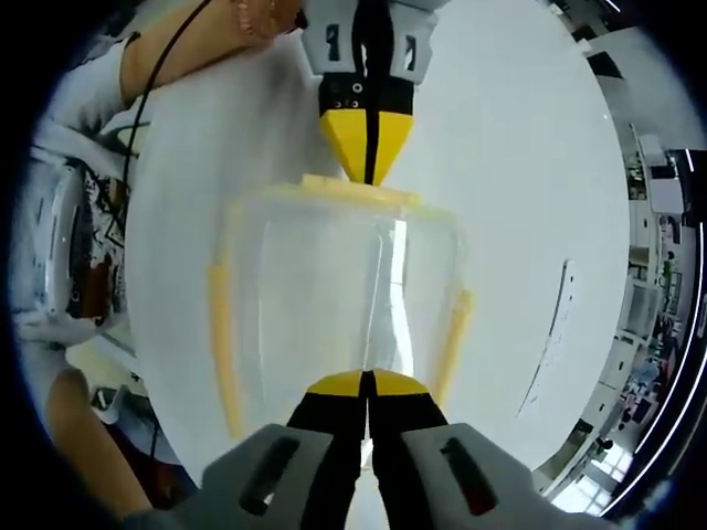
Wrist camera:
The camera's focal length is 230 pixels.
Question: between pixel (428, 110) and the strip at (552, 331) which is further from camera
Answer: strip at (552, 331)

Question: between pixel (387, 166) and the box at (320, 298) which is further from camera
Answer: box at (320, 298)

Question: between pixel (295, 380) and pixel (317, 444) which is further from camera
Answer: pixel (295, 380)

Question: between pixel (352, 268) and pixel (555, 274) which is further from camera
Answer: pixel (555, 274)

